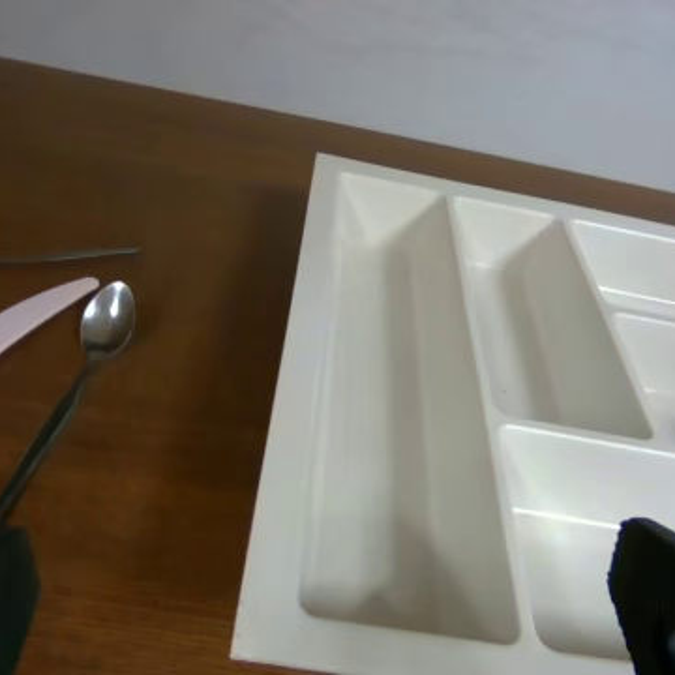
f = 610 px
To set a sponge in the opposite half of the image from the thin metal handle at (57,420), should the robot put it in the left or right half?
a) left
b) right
b
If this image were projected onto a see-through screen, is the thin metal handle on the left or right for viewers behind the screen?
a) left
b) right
b
